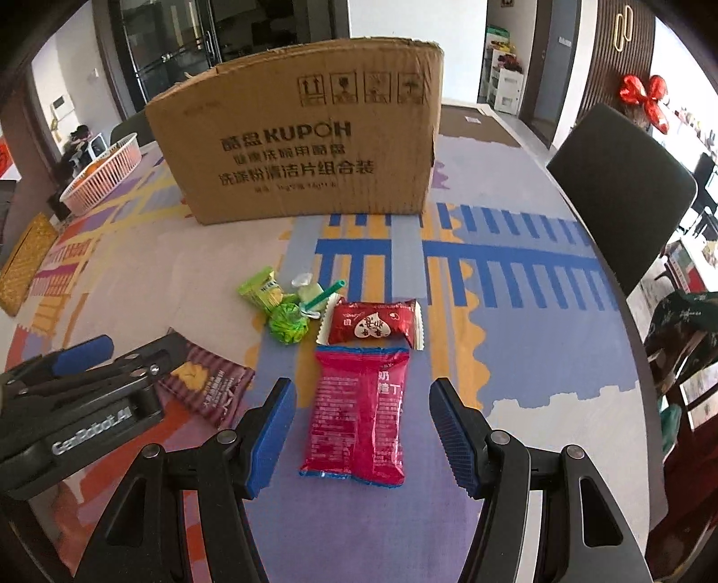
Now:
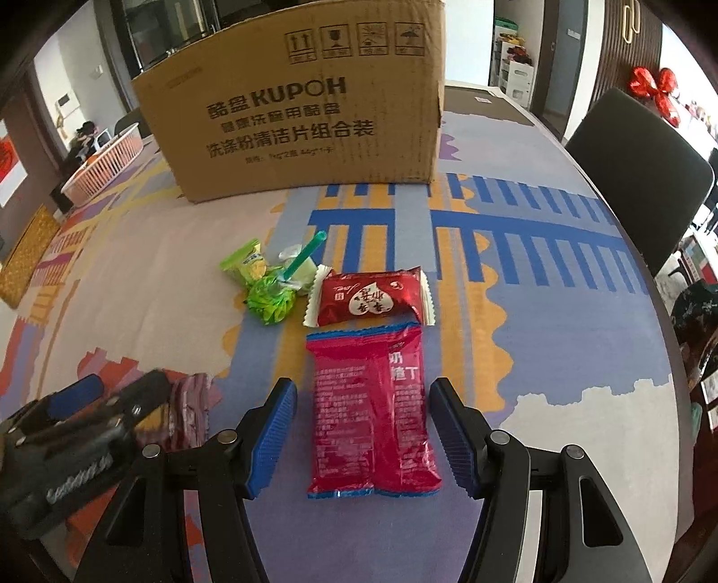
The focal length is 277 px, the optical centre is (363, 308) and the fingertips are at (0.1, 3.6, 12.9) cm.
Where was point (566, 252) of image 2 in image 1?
[542, 275]
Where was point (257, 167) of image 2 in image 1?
[266, 196]
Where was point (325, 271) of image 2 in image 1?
[336, 299]
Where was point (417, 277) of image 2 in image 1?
[412, 309]
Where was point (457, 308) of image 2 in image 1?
[444, 329]
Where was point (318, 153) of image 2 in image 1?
[323, 187]
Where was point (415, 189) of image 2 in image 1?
[409, 220]
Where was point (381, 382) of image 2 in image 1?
[369, 393]
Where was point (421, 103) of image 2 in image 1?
[417, 146]
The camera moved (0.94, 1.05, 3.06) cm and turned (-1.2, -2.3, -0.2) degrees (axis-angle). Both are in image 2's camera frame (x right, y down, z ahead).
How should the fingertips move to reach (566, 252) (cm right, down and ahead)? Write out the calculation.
Same point in image 1: (542, 275)
Lens distortion: too large to triangulate
Depth: about 16.1 cm
Right of the camera: about 15.1 cm
Down from the camera: about -4.2 cm
From the fingertips = (right, down, depth) - fingertips = (15.1, -4.2, 16.1) - (0.1, 3.6, 12.9) = (15.0, -7.8, 3.2) cm
Is that point where the fingertips would close? no
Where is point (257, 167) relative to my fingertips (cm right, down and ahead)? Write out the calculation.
Same point in image 1: (266, 196)
Lens distortion: too large to triangulate
Depth: about 19.0 cm
Right of the camera: about -8.5 cm
Down from the camera: about -11.4 cm
From the fingertips = (right, down, depth) - fingertips = (-8.5, -11.4, 19.0) - (0.1, 3.6, 12.9) = (-8.6, -15.0, 6.1) cm
Is that point where the fingertips would close? no
